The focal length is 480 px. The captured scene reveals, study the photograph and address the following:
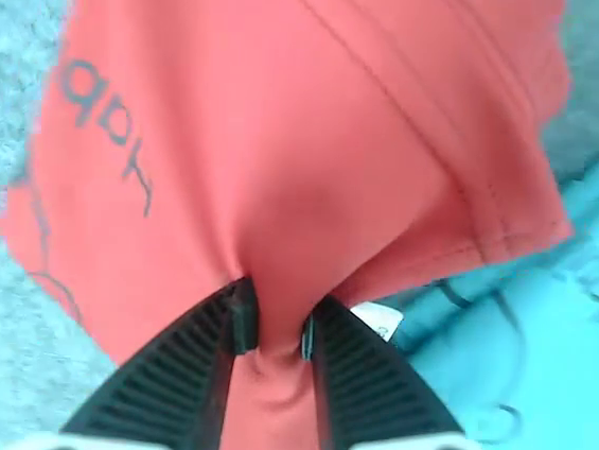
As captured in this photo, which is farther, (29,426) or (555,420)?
(29,426)

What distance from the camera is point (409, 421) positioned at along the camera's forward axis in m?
0.084

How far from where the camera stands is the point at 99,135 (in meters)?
0.168

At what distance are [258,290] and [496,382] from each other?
0.385ft

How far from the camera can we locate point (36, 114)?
0.173 metres

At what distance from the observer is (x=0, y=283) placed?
0.683 feet

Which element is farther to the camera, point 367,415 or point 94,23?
point 94,23

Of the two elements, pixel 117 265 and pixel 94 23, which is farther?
pixel 117 265

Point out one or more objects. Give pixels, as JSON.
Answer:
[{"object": "small white label", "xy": [380, 321]}]

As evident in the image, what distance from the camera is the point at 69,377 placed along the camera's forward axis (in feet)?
0.753

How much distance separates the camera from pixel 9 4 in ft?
0.527

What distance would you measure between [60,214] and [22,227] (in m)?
0.018

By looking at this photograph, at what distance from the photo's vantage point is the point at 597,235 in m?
0.170

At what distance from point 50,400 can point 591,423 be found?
24.6 centimetres

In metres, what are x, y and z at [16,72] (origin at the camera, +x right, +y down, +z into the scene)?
(-0.101, -0.055, 0.170)

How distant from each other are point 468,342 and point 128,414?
0.140m

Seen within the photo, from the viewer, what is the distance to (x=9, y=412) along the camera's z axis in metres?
0.240

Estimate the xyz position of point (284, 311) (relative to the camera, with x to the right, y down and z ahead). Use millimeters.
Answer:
(-4, 23, 128)
